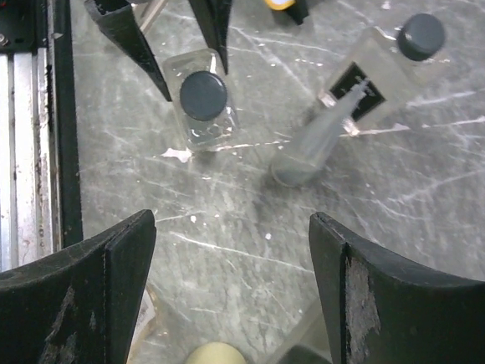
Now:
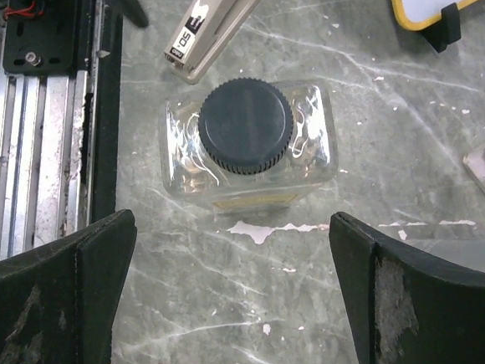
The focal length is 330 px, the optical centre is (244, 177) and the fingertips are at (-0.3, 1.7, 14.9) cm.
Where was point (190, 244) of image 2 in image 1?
[135, 167]
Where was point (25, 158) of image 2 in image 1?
[2, 116]
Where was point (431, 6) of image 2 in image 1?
out of view
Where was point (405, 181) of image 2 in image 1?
[281, 113]
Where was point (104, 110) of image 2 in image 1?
[62, 78]
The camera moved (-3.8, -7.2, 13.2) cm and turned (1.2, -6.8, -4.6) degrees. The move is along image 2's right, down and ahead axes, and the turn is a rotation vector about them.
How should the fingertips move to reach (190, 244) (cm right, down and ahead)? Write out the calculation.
Match in image 1: (135, 167)
Lens distortion: small
Corrected for the turn = (135, 167) rotated by (-1.2, 6.8, 4.6) degrees = (178, 167)
Parallax in y = 167 − 244 = -77 px
Pixels from centre = 167 − 177 = -10 px
Depth = (focal length × move down − pixels from centre × move ahead) / parallax = (330 × (-7.2) − (-10) × 13.2) / (-77) = (-2376 − (-132)) / (-77) = -2244 / (-77) = 29.1 cm
Right of the camera = (x − centre x) × depth / focal length = (190 − 244) × 29.1 / 330 = -4.8 cm
Down from the camera = (y − centre y) × depth / focal length = (244 − 177) × 29.1 / 330 = 5.9 cm
From the fingertips = (right, down, depth) − fingertips = (-4.8, 5.9, 29.1) − (-0.3, 1.7, 14.9) = (-4.5, 4.2, 14.2) cm
Is that point where the fingertips would close? no
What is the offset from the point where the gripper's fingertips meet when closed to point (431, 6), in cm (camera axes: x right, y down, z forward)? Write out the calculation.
Match in image 1: out of view, so can't triangulate
Depth by eye ≈ 27.8 cm
Right of the camera ≈ 16.0 cm
Down from the camera ≈ -14.6 cm
From the fingertips = (right, down, depth) − fingertips = (16.0, -14.6, 27.8) − (-0.3, 1.7, 14.9) = (16.3, -16.3, 12.9) cm
Is that point where the fingertips would close? no
